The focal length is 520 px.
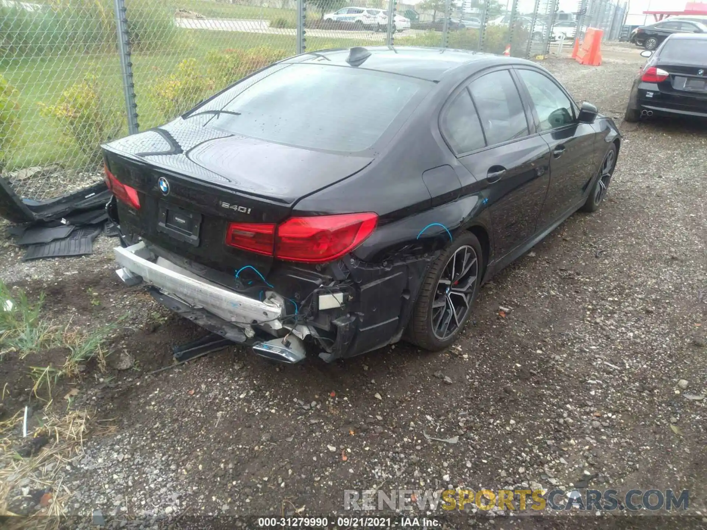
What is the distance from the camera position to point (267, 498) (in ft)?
7.39

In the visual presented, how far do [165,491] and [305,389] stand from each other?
2.85 ft

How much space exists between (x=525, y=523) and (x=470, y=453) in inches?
15.8

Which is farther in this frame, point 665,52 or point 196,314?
point 665,52

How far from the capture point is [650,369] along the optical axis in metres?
3.20

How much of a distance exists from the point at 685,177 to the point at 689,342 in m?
4.29

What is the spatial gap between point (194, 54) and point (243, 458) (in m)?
5.13

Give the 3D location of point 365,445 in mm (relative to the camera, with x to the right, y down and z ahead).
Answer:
(61, 888, 2553)

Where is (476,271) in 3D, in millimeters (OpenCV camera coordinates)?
(796, 44, 3348)

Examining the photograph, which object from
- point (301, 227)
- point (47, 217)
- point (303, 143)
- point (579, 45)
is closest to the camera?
point (301, 227)

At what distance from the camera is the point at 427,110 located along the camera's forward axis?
286cm

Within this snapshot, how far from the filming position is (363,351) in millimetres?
2617

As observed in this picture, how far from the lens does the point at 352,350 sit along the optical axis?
2539mm

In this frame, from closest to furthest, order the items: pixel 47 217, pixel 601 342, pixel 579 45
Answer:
pixel 601 342, pixel 47 217, pixel 579 45

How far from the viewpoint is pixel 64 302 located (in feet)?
11.6

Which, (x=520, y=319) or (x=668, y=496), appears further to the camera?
(x=520, y=319)

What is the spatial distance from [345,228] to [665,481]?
1914 mm

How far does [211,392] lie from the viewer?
282 centimetres

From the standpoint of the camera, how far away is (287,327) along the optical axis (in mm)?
2445

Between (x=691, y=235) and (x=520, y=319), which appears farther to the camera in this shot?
(x=691, y=235)

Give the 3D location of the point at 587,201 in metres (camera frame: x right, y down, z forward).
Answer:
(2.46, -0.66, 5.45)

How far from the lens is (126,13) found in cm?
505

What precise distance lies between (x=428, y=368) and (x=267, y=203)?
4.90ft
